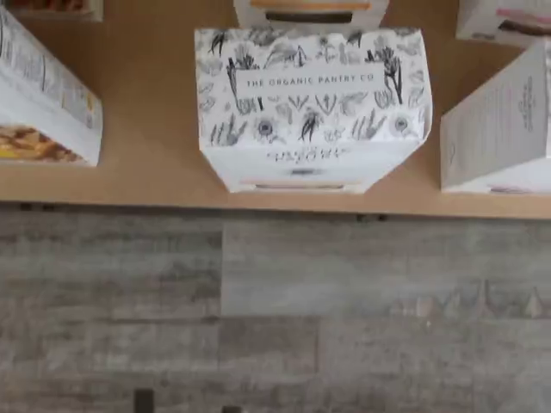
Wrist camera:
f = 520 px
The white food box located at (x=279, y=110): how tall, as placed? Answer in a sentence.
Its top is 19.3 centimeters up.

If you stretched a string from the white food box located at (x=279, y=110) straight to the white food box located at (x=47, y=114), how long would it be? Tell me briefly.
Just about 17.1 centimeters.

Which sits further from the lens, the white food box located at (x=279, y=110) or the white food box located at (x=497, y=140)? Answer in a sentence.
My answer is the white food box located at (x=497, y=140).

